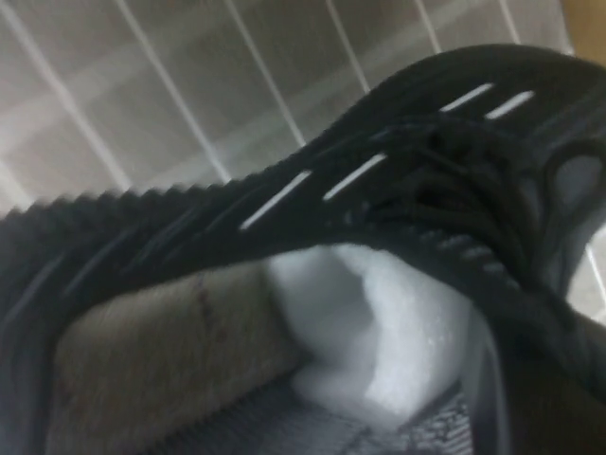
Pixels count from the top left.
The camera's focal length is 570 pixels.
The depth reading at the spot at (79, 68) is 23.7cm.
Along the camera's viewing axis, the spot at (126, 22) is 23.6cm out.
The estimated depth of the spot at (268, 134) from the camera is 26.3cm.
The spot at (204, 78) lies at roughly 25.0cm from the camera.
